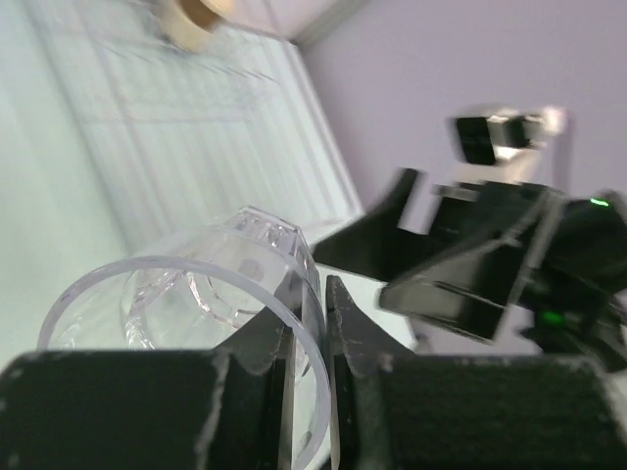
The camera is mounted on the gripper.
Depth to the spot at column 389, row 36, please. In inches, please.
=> 30.6 in
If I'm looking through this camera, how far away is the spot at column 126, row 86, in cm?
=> 47.9 cm
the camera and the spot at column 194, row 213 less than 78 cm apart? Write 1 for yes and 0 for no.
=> 1
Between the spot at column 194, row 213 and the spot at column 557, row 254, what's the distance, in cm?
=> 40.5 cm
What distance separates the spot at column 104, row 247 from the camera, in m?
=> 0.404 m
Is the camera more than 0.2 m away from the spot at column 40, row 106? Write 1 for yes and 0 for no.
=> 1
